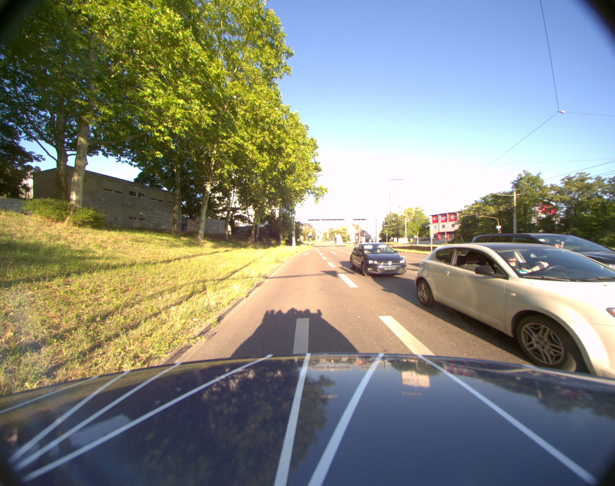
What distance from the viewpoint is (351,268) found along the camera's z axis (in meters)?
12.0

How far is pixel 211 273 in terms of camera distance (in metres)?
10.1

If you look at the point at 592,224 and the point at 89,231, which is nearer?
the point at 89,231

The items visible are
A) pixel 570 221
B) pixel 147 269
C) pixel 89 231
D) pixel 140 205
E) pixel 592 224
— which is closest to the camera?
pixel 147 269

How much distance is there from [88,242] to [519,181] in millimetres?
63925

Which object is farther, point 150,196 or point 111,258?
point 150,196

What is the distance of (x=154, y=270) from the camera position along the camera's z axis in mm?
8214

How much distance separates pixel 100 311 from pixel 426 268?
7.21 meters

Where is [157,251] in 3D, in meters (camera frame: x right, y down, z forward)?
(-8.31, 0.36, 11.85)

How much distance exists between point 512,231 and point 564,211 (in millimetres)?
10947

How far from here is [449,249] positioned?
32.6m

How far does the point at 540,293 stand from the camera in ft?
8.77

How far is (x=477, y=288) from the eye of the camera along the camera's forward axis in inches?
133

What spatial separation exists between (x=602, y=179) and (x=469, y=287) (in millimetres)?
57759

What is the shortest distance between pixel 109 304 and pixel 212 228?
1414 inches

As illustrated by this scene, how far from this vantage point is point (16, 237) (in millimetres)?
7194

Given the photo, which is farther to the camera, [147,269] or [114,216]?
[114,216]

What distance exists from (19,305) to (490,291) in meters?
8.07

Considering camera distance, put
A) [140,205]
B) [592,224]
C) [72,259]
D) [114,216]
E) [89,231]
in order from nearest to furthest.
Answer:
[72,259] < [89,231] < [114,216] < [140,205] < [592,224]

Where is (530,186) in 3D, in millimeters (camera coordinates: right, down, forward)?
(43637, -11632, 42553)

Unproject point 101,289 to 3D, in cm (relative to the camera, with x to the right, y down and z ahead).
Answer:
(-529, 112, 550)

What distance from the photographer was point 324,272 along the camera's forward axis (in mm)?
11734

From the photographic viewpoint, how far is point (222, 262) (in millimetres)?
13434
